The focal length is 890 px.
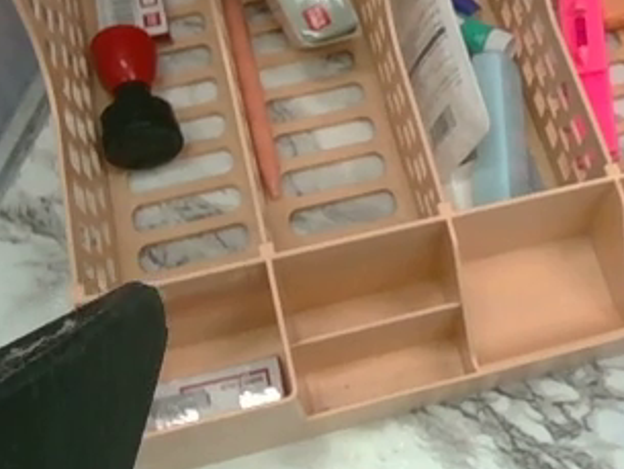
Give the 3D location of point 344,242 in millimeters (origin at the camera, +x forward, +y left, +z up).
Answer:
(391, -15, -3)

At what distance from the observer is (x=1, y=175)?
0.536 m

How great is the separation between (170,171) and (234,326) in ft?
0.345

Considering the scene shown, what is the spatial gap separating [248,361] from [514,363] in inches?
5.27

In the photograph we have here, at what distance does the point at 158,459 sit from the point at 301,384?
71 millimetres

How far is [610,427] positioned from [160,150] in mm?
275

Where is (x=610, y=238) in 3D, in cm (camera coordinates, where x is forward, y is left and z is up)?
(40.9, -14.3, -0.2)

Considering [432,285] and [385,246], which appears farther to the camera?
[432,285]

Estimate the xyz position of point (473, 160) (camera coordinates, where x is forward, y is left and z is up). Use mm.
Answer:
(449, -84, 38)

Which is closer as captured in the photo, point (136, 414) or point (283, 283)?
point (136, 414)

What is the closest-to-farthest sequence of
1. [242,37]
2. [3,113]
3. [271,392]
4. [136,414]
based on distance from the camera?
[136,414], [271,392], [242,37], [3,113]

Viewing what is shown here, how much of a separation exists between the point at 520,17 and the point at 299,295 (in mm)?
197

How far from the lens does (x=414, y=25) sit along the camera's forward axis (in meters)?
0.459

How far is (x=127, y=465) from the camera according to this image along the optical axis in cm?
14.0

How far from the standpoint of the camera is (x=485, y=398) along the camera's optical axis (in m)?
0.444

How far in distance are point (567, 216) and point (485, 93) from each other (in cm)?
8.1

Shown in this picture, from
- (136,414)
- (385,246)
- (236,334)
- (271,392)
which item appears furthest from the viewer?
(236,334)

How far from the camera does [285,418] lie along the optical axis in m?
0.394

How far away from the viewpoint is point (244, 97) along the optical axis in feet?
1.677

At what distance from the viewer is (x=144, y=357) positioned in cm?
14.6

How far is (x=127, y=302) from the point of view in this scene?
139mm

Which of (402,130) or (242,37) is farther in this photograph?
(242,37)

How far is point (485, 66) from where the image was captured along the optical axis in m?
0.459
